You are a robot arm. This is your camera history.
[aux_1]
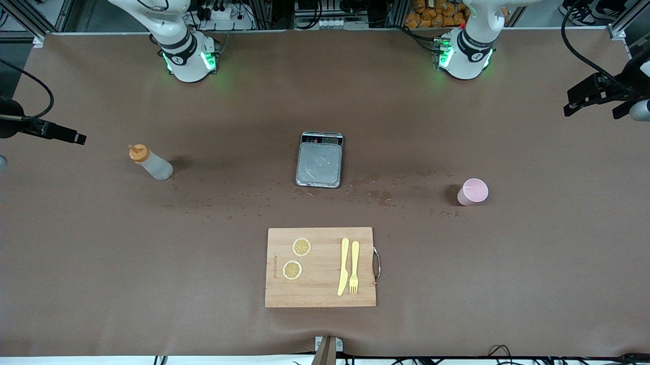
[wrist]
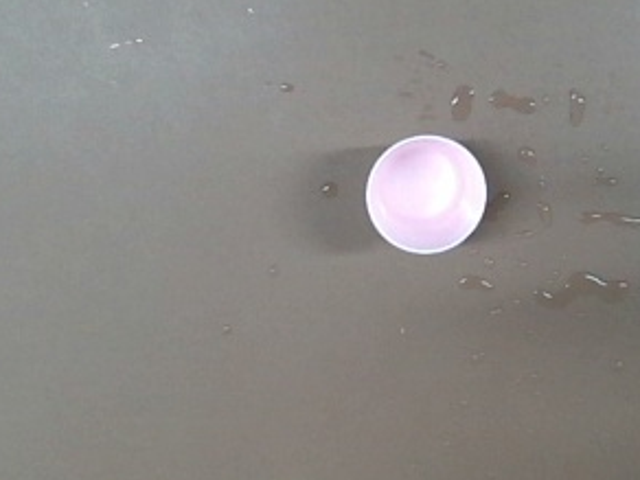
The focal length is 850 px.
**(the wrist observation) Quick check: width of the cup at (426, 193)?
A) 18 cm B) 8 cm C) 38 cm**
B

